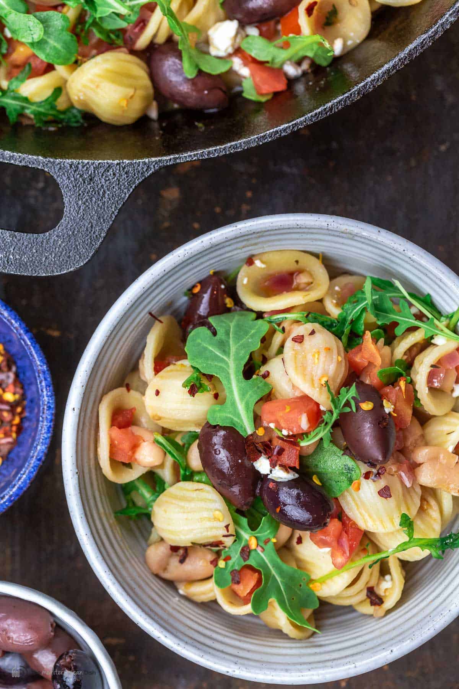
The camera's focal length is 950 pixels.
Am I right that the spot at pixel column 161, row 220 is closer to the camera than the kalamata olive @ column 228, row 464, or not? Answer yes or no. No.
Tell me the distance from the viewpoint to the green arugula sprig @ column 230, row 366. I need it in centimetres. ~26.3 cm.
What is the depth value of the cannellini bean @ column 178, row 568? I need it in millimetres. ~279 mm.
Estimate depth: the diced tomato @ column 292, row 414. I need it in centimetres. ~25.9 cm.
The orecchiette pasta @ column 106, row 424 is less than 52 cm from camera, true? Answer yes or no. Yes.
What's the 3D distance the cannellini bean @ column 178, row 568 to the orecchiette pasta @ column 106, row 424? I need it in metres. ~0.048 m.
